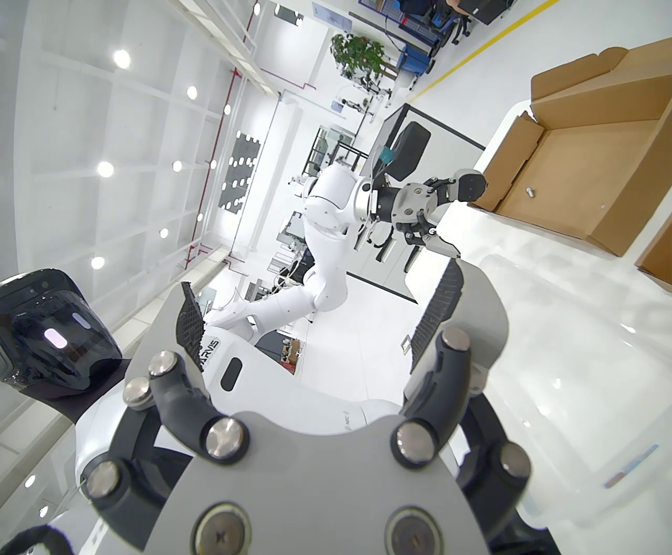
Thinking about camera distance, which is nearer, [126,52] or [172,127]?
[126,52]

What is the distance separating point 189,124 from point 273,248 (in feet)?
9.613

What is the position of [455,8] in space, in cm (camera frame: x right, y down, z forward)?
(167.7, -338.5, 289.3)

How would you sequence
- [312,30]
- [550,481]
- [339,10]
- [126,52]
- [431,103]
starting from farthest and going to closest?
[312,30], [339,10], [431,103], [126,52], [550,481]

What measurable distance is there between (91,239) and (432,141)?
14.533 feet

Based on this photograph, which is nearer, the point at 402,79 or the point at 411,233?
the point at 411,233

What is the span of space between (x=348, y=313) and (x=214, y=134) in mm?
4538

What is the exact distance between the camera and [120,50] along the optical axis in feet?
8.799

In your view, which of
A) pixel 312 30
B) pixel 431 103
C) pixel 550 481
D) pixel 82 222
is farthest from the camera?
pixel 312 30

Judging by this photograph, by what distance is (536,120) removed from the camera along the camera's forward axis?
0.502 metres

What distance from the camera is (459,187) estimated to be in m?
0.358

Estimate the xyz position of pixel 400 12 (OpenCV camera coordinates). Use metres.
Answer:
(1.337, -4.578, 4.084)

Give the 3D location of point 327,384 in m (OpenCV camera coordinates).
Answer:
(0.025, 1.689, 3.798)

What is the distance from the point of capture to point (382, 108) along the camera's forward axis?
5073mm

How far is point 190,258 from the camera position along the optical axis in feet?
20.467

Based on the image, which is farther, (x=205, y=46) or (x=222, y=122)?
(x=222, y=122)

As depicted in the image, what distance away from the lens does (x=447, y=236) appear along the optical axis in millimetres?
731

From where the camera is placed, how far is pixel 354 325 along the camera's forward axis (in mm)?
4007

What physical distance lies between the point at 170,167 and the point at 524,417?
17.651 feet

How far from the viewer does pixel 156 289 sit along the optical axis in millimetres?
5247

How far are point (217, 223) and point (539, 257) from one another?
6.543 metres

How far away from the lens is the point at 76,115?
257.0cm

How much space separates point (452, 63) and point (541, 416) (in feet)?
15.647
